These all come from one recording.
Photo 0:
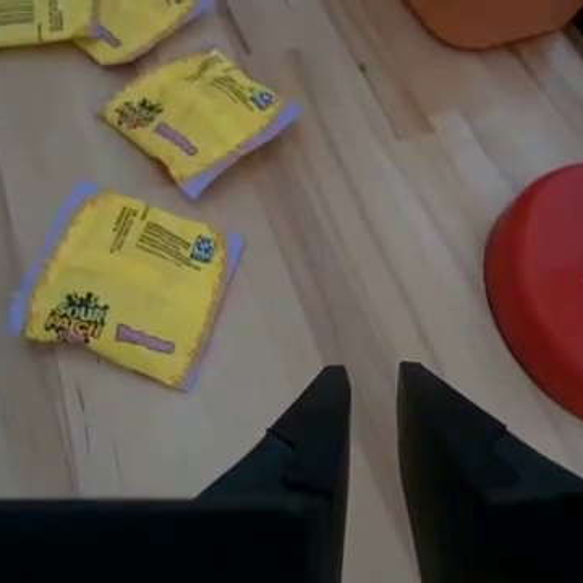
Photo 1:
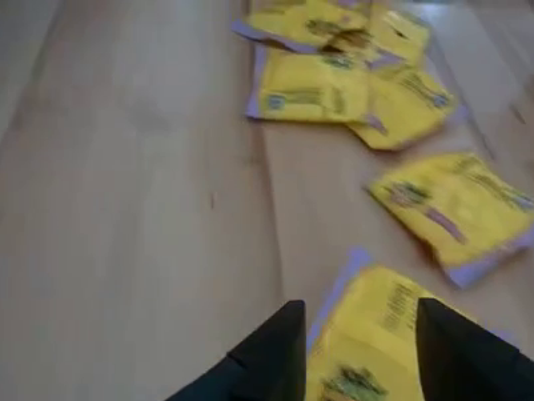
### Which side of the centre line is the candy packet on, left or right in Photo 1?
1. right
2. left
1. right

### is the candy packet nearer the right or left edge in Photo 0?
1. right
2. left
2. left

